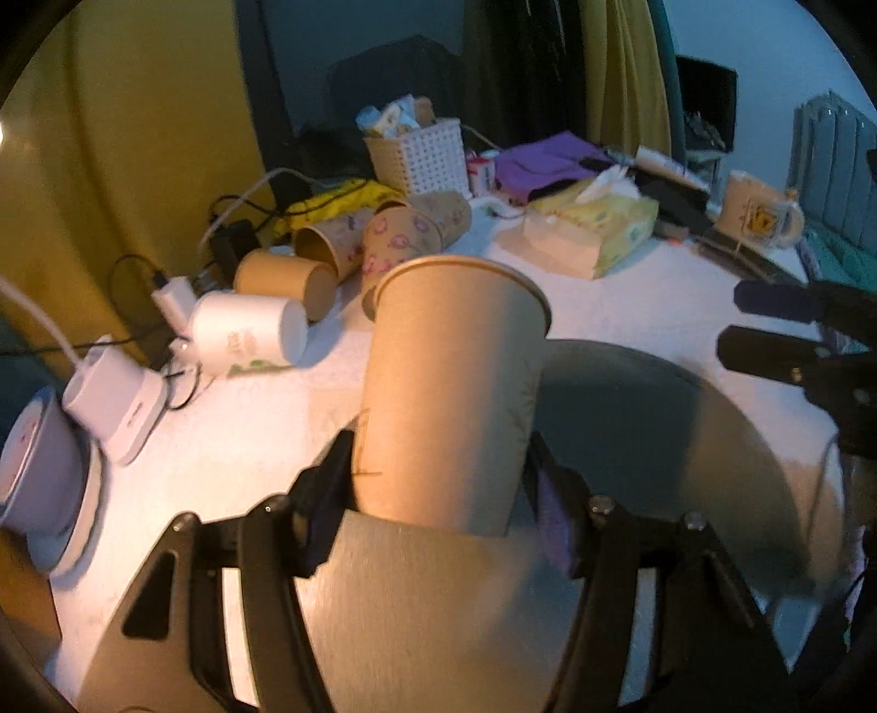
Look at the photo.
2.7 cm wide hole, the plain tan paper cup pass or not
(1) Yes
(2) No
(2)

Please tell me whether the round grey mat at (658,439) or the plain tan paper cup is farther from the camera.
(1) the round grey mat
(2) the plain tan paper cup
(1)

